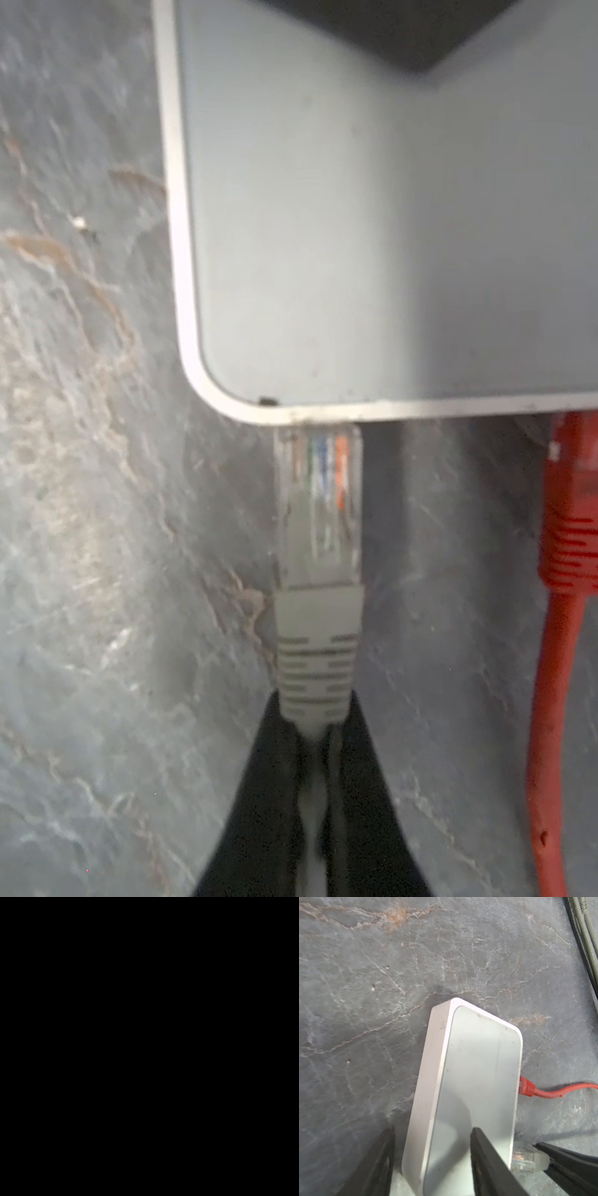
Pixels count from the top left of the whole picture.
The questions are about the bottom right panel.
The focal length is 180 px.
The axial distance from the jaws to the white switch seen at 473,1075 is 23 mm.
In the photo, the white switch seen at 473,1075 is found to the right of the gripper.
